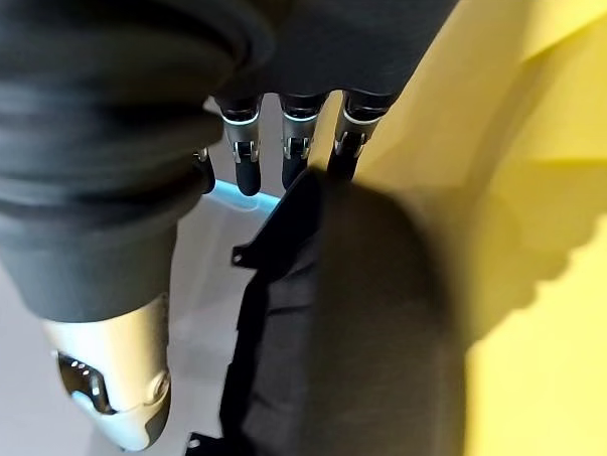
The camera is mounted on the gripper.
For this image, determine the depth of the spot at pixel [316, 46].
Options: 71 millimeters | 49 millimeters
71 millimeters
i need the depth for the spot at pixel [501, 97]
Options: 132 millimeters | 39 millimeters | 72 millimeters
132 millimeters
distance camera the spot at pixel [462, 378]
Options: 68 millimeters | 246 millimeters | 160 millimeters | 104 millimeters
104 millimeters
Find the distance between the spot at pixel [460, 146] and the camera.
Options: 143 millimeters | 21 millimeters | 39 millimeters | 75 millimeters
143 millimeters
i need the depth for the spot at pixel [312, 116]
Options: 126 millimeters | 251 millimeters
126 millimeters
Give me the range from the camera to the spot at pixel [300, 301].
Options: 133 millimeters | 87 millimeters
133 millimeters
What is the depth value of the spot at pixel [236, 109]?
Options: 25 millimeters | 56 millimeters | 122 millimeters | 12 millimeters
122 millimeters
